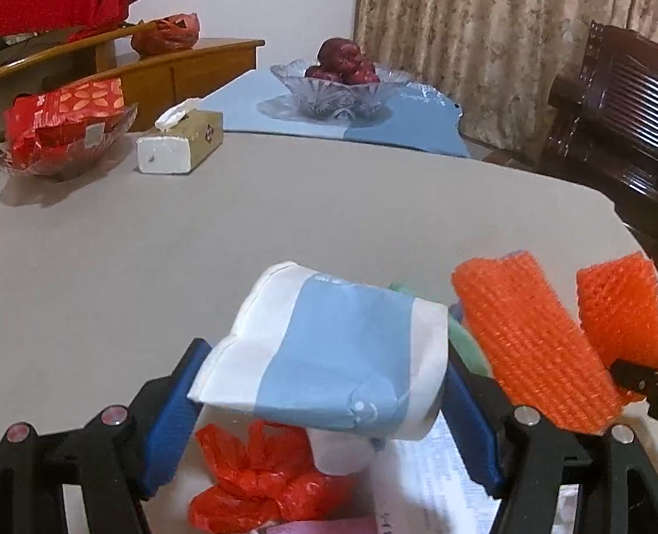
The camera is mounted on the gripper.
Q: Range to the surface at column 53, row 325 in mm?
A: 244
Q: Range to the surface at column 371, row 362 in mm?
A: 105
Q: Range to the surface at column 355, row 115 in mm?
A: 620
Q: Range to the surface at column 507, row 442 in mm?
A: 69
